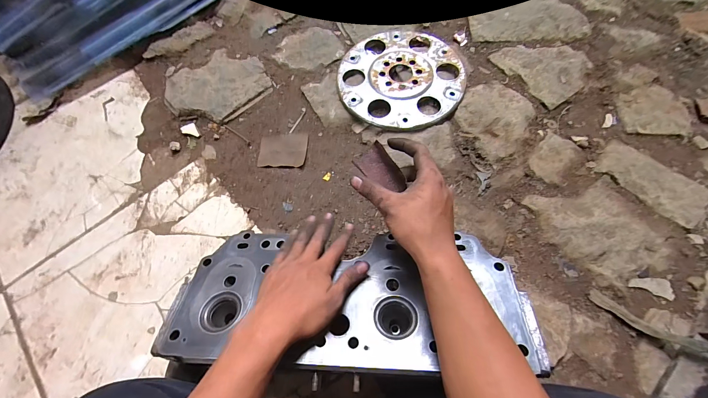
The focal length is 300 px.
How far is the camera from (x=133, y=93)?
0.681 meters

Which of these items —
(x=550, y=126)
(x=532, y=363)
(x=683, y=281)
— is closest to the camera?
(x=532, y=363)

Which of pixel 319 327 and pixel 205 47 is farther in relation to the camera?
pixel 205 47

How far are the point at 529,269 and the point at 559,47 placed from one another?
485mm

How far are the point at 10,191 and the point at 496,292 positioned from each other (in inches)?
35.33

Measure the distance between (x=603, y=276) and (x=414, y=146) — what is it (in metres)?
0.400

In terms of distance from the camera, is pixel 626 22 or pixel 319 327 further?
pixel 626 22

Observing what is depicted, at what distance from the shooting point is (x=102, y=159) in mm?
620

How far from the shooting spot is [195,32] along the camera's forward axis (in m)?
0.709

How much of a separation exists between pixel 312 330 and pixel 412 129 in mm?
419

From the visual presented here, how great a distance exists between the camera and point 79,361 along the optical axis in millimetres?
486

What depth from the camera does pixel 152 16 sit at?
27.75 inches

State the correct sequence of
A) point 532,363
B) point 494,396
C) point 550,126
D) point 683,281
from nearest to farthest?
point 494,396 < point 532,363 < point 683,281 < point 550,126

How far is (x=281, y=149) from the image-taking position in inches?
24.12

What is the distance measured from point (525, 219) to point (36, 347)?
0.847 meters

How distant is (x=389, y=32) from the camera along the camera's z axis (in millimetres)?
679

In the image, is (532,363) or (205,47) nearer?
(532,363)

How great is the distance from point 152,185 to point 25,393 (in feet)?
1.221

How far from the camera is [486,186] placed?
549 mm

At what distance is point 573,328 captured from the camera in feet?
1.519

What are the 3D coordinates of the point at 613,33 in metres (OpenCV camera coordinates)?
(0.564, -0.360, 0.662)

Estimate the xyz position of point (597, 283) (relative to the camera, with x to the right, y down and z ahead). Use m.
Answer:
(0.393, 0.136, 0.491)

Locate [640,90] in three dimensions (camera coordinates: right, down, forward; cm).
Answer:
(57.2, -21.7, 60.7)
